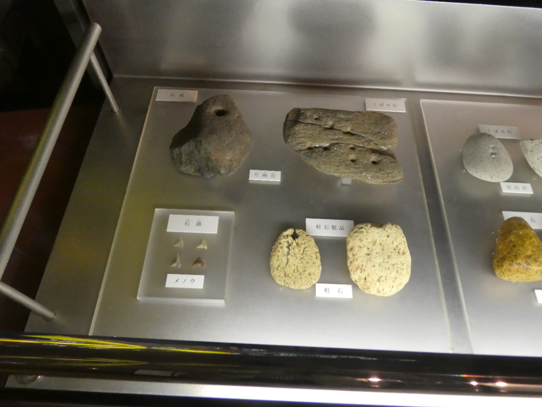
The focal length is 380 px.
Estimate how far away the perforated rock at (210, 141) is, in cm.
67.6
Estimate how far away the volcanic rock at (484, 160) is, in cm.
68.5
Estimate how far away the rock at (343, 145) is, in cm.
68.8
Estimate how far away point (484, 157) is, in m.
0.663
